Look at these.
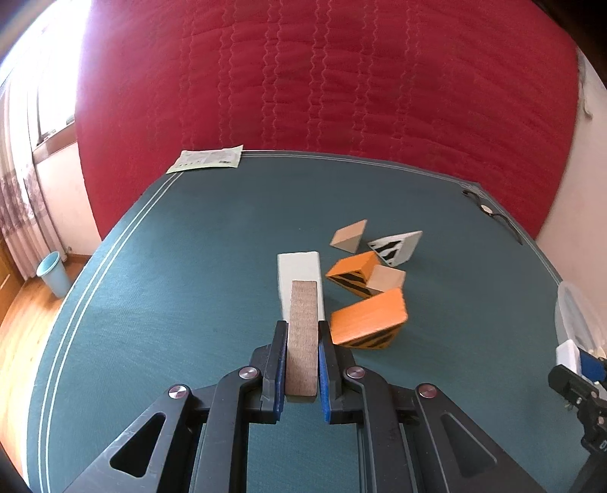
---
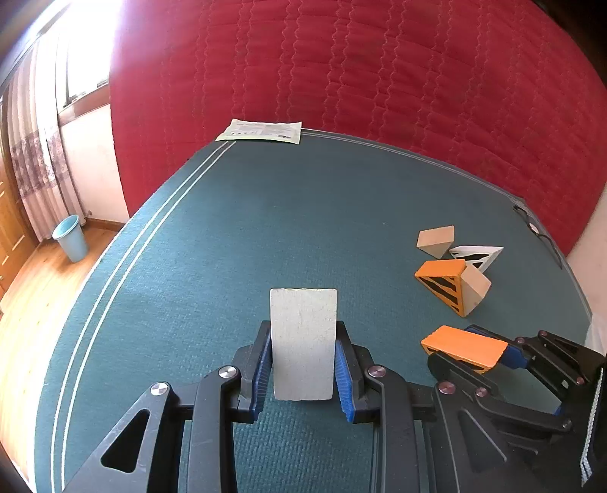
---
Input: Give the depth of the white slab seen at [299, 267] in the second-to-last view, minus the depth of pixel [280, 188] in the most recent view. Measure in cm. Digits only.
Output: -8.3
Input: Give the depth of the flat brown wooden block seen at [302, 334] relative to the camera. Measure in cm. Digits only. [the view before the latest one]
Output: 10.2
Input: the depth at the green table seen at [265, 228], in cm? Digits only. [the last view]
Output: 20.7
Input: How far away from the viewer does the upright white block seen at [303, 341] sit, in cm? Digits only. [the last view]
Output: 10.3
